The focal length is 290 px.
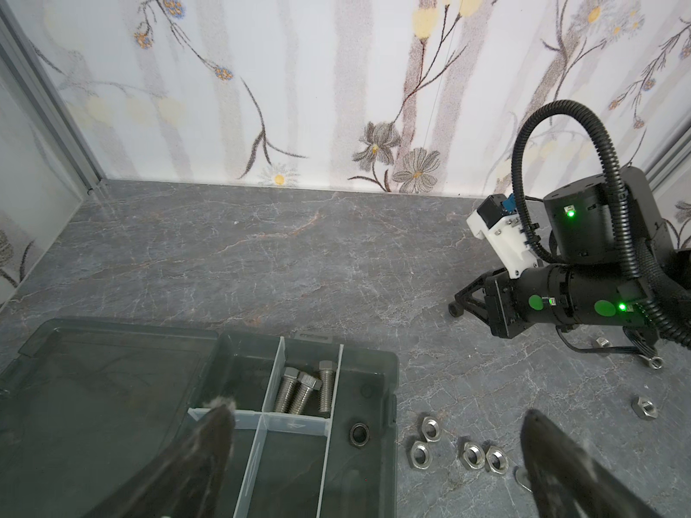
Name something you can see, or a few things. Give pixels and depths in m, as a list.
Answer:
- dark nut (359, 434): 0.316 m

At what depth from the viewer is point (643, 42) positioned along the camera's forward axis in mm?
457

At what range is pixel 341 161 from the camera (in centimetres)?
58.1

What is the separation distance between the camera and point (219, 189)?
1.815 feet

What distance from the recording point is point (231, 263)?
17.73 inches

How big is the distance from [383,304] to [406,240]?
138mm

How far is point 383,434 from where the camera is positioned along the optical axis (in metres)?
0.304

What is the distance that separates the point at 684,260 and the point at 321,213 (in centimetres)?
46.2

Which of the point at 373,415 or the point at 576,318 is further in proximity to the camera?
the point at 373,415

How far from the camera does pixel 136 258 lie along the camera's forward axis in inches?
17.47

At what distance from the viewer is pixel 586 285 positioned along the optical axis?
0.235 meters

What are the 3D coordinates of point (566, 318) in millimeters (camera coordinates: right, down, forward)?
(212, 53, 256)

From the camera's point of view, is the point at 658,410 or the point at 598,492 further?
the point at 658,410

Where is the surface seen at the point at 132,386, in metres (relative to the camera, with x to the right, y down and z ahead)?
(-0.226, 0.129, 0.339)

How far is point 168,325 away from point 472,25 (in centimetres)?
59.8

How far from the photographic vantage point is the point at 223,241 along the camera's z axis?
478mm

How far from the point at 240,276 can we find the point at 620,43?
0.741 metres

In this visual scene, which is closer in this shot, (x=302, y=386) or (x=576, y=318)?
(x=576, y=318)
